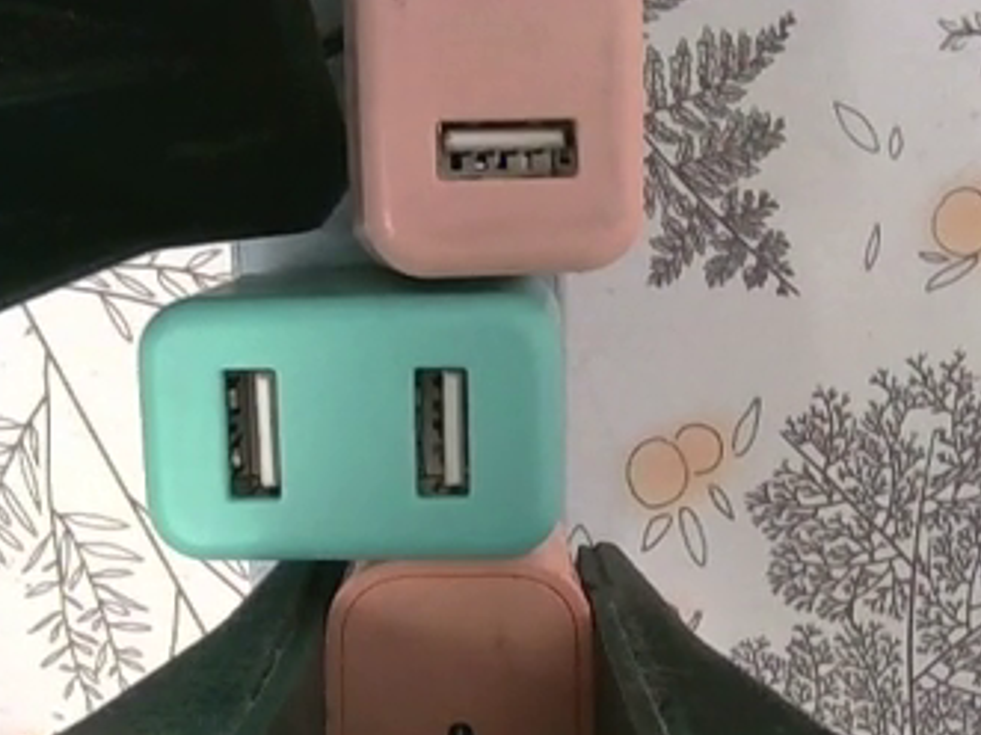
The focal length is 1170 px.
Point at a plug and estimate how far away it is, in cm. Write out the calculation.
Location: (493, 10)
Opposite edges: (348, 44), (641, 44)
Apparent size = 641 − 348 = 293 px
Actual size ≈ 2.6 cm
Distance from the camera = focal length × actual size ÷ apparent size = 1170 × 2.6 ÷ 293 = 10.4 cm
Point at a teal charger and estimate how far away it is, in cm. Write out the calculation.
Location: (336, 416)
Opposite edges: (143, 413), (561, 413)
Apparent size = 561 − 143 = 418 px
Actual size ≈ 3.9 cm
Distance from the camera = focal length × actual size ÷ apparent size = 1170 × 3.9 ÷ 418 = 10.9 cm
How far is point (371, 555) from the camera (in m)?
0.112
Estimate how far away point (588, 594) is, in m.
0.121
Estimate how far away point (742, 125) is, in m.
0.174
